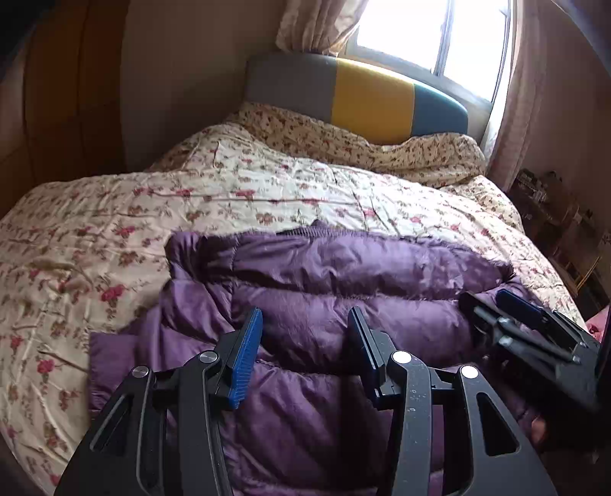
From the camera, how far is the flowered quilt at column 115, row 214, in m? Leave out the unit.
0.262
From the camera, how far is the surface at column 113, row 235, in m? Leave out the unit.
0.231
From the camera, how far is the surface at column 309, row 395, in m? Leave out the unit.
0.097
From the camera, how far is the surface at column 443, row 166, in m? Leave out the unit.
0.926
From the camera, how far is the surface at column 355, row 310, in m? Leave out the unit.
0.114
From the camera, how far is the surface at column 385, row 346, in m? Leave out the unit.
0.085
